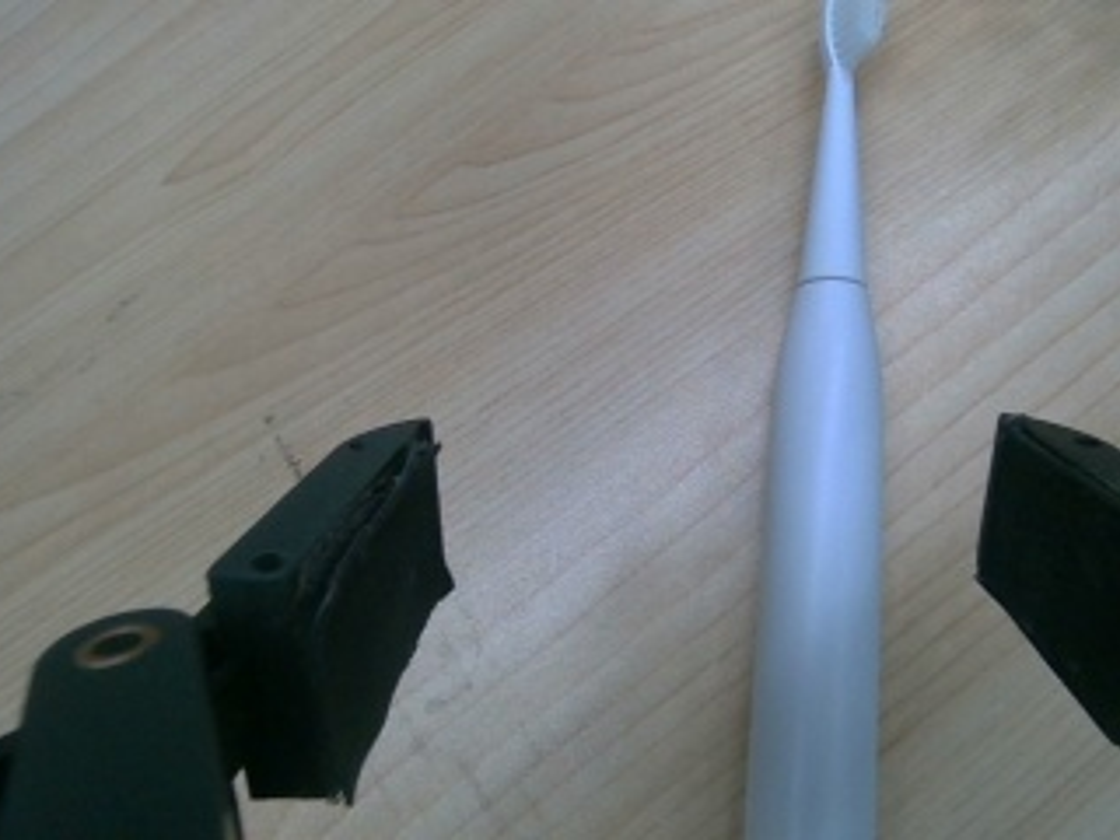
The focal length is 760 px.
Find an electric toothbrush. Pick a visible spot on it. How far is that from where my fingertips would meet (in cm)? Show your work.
Where the fingertips would meet: pixel (698, 470), depth ≈ 11.4 cm
Electric toothbrush: pixel (824, 509), depth ≈ 16.0 cm
Ahead = object depth − fingertip depth = 16.0 − 11.4 = 4.6 cm
Right of the fingertips ≈ 3.0 cm
Down from the fingertips ≈ 1.1 cm
Straight-line distance = √(ahead² + right² + down²) = √(4.6² + 3.0² + 1.1²) = 5.6 cm
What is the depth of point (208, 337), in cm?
20.5
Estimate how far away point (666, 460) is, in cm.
18.3
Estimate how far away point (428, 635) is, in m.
0.181
